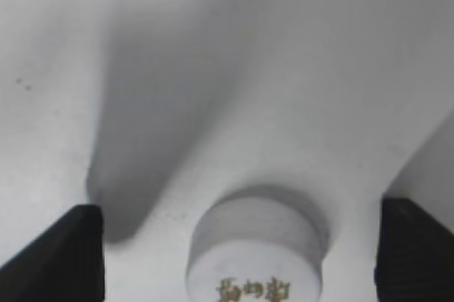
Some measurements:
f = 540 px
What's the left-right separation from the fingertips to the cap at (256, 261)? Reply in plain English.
0.2 centimeters right.
